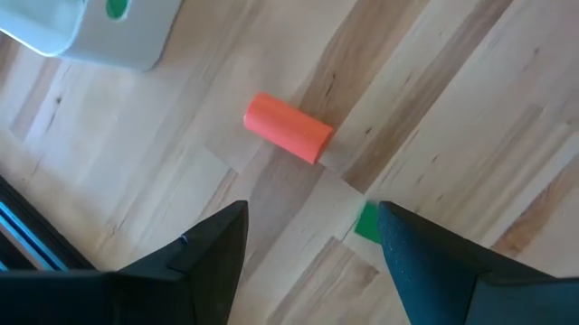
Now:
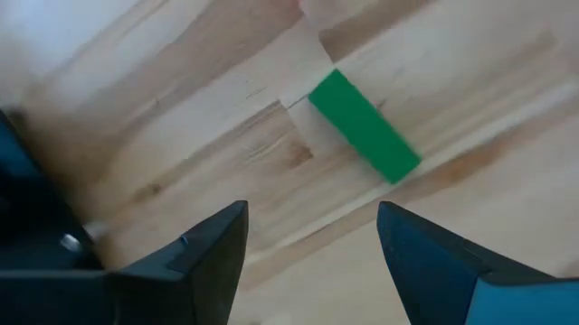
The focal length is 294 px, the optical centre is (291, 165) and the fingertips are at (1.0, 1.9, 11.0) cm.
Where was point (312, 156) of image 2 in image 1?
[378, 272]
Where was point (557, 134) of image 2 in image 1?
out of view
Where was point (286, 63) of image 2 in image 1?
[326, 207]
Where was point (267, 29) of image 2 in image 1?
[302, 188]
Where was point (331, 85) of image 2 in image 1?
[369, 214]
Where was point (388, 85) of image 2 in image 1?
[414, 193]
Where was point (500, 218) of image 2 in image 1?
out of view
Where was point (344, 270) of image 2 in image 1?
out of view
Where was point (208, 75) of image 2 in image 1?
[272, 237]
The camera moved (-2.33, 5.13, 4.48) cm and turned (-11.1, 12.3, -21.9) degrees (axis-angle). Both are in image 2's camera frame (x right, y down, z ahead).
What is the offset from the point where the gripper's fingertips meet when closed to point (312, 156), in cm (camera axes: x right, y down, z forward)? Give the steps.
In image 1: (378, 272)
Lens distortion: small
Without the rotation = (378, 272) rotated by (11.1, -12.3, 21.9) degrees = (279, 221)
Parallax in y = 221 − 156 = 65 px
Pixels from centre = 221 − 165 = 56 px
Depth = (focal length × move down − pixels from centre × move ahead) ÷ parallax = (294 × 5.13 − 56 × 4.48) ÷ 65 = (1508.22 − 250.88) ÷ 65 = 1257.34 ÷ 65 = 19.3 cm
Right of the camera = (x − centre x) × depth ÷ focal length = (312 − 291) × 19.3 ÷ 294 = 1.4 cm
Down from the camera = (y − centre y) × depth ÷ focal length = (156 − 165) × 19.3 ÷ 294 = -0.6 cm
From the fingertips = (right, down, depth) − fingertips = (1.4, -0.6, 19.3) − (1.0, 1.9, 11.0) = (0.4, -2.5, 8.3) cm
Between the fingers? no
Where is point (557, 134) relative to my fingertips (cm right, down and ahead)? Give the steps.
In image 1: out of view, so can't triangulate
Estimated depth ≈ 17.5 cm
Right of the camera ≈ 16.1 cm
Down from the camera ≈ -1.8 cm
From the fingertips = (right, down, depth) − fingertips = (16.1, -1.8, 17.5) − (1.0, 1.9, 11.0) = (15.1, -3.7, 6.5) cm
Between the fingers? no
